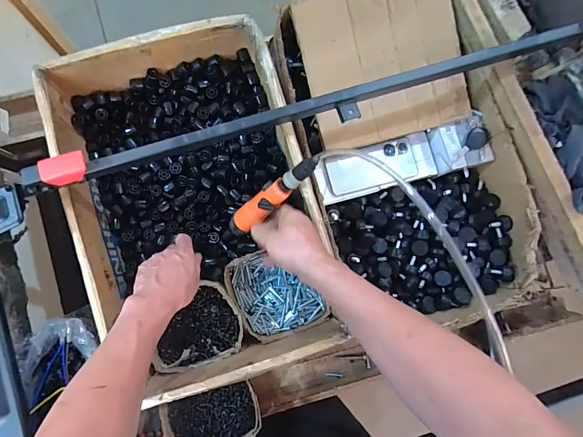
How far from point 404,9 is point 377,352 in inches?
21.62

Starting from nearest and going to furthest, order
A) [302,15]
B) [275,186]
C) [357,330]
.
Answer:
[357,330]
[275,186]
[302,15]

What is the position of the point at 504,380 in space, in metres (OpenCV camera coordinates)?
(0.190, 0.146, 0.331)

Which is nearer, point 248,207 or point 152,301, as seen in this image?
point 152,301

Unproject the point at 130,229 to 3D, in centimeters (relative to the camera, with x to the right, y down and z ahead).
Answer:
(-28.9, 1.9, 58.9)

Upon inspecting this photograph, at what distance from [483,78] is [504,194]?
0.669 ft

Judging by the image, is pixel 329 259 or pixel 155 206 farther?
pixel 155 206

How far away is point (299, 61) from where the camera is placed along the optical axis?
60.9 cm

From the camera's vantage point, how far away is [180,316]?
59.8cm

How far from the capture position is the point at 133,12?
4.516 ft

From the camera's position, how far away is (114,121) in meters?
0.582

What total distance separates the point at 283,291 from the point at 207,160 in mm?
270

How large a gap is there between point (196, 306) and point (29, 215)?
0.504 m

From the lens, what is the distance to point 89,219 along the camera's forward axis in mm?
506

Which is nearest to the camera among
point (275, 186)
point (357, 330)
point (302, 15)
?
point (357, 330)

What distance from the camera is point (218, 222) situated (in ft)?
2.104

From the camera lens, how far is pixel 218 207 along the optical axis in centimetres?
61.8

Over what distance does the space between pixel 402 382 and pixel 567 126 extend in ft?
1.614

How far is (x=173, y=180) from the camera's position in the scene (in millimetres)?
599

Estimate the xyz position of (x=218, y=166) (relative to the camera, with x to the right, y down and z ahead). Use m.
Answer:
(-0.135, -0.094, 0.611)

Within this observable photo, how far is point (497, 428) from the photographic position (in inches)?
12.36

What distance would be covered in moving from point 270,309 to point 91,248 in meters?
0.308
